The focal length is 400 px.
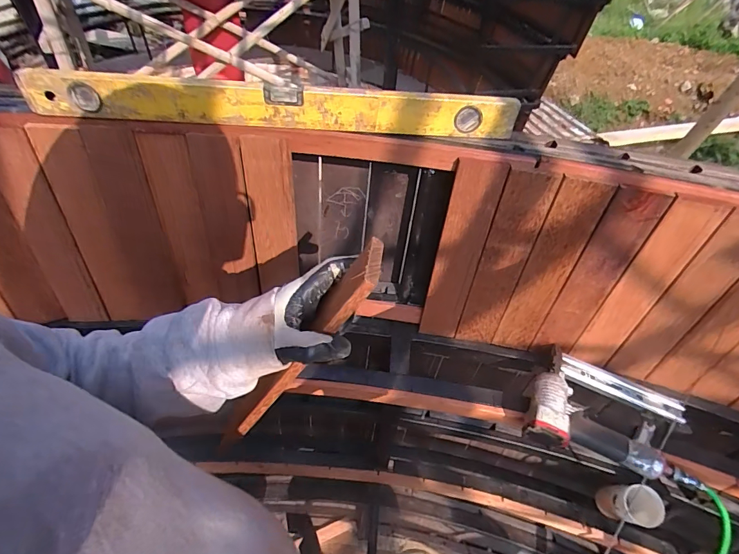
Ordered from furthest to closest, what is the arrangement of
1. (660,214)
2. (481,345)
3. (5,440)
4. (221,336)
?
(481,345) → (660,214) → (221,336) → (5,440)

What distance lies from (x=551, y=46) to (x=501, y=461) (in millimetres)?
2131

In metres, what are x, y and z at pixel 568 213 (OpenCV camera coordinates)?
(0.270, -0.086, 0.536)

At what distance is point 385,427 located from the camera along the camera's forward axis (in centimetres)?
88.0

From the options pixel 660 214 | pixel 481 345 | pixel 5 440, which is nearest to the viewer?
pixel 5 440

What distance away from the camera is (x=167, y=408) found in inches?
15.21

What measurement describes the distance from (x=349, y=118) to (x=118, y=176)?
1.093 feet

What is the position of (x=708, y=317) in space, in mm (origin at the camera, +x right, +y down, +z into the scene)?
(503, 60, 586)

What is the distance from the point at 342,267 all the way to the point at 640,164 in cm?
44.4

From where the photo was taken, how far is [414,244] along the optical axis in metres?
0.643

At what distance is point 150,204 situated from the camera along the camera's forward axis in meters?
0.581

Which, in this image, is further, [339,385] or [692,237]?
[339,385]

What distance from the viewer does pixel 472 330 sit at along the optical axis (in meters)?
0.708

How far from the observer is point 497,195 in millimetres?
534

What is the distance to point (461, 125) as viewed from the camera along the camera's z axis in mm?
534

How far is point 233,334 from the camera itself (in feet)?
1.152

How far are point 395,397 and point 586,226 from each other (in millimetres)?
385

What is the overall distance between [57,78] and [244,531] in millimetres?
546

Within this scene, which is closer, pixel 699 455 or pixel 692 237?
pixel 692 237

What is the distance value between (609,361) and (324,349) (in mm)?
583

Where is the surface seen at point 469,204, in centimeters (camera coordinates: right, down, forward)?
(13.9, -10.0, 54.9)

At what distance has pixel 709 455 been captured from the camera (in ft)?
2.036

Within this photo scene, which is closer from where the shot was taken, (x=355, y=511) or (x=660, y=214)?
(x=660, y=214)
